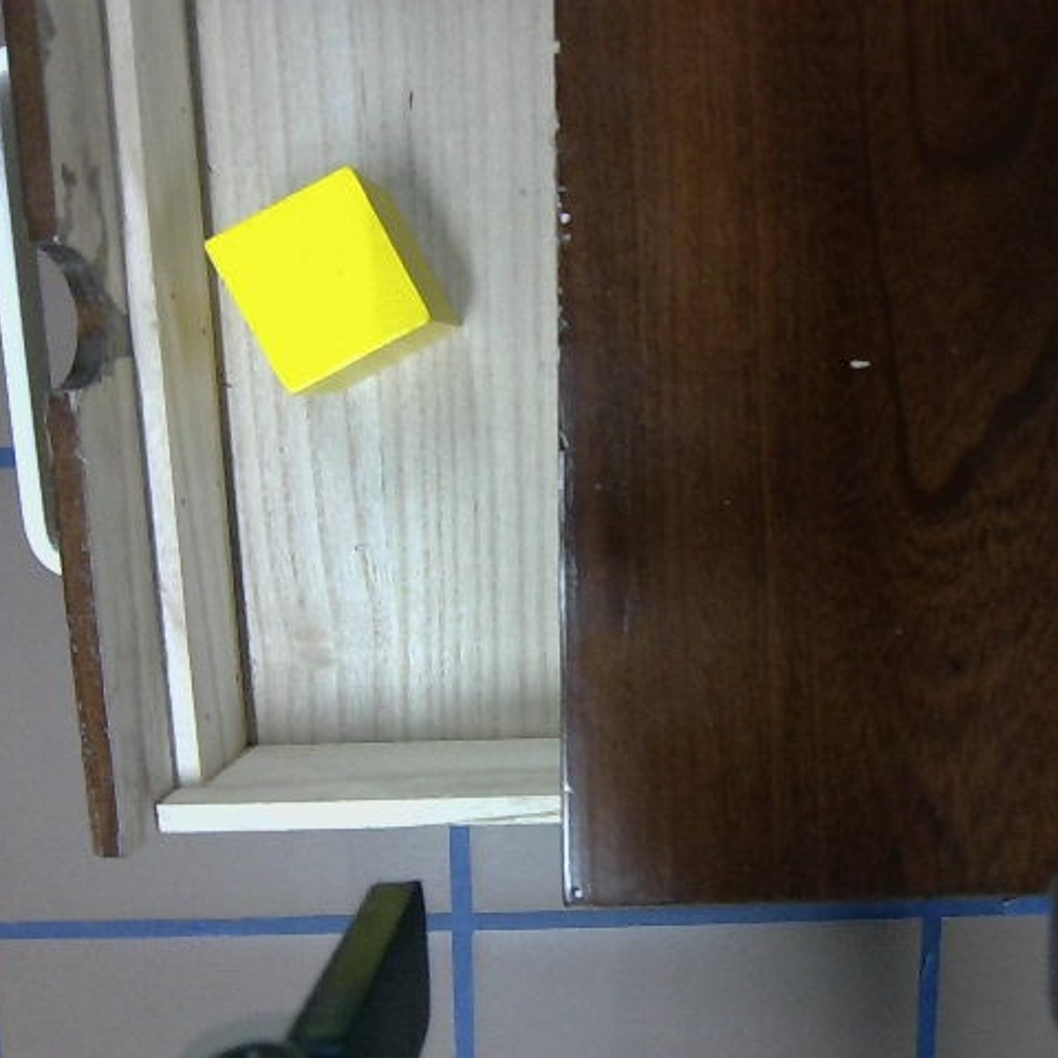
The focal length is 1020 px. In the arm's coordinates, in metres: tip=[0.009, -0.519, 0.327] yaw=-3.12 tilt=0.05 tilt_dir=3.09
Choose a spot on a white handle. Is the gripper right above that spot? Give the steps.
White handle: at (16, 265)
Where the gripper would land: (679, 690)
Gap right in the picture ≈ -0.199 m
Gap up in the picture ≈ 0.125 m
Picture right, in the arm's axes = (cos(yaw), sin(yaw)) = (cos(-3.12), sin(-3.12)) = (-1.000, -0.022)
Picture up, in the arm's axes = (-sin(yaw), cos(yaw)) = (0.022, -1.000)
Move = gap right × picture right + gap up × picture up = -0.199 × (-1.000, -0.022) + 0.125 × (0.022, -1.000) = (0.202, -0.121) m
Goal = tip + move = (0.009, -0.519) + (0.202, -0.121) = (0.211, -0.640) m
Distance to move = √(0.202² + (-0.121)²) = 0.235 m
Lined up (within 0.02 m)? 0.235 ≥ 0.02, so no
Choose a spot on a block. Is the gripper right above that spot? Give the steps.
Block: at (329, 281)
Where the gripper would land: (679, 690)
Gap right in the picture ≈ -0.099 m
Gap up in the picture ≈ 0.116 m
Picture right, in the arm's axes = (cos(yaw), sin(yaw)) = (cos(-3.12), sin(-3.12)) = (-1.000, -0.022)
Picture up, in the arm's axes = (-sin(yaw), cos(yaw)) = (0.022, -1.000)
Move = gap right × picture right + gap up × picture up = -0.099 × (-1.000, -0.022) + 0.116 × (0.022, -1.000) = (0.102, -0.114) m
Goal = tip + move = (0.009, -0.519) + (0.102, -0.114) = (0.111, -0.633) m
Distance to move = √(0.102² + (-0.114)²) = 0.153 m
Lined up (within 0.02 m)? 0.153 ≥ 0.02, so no
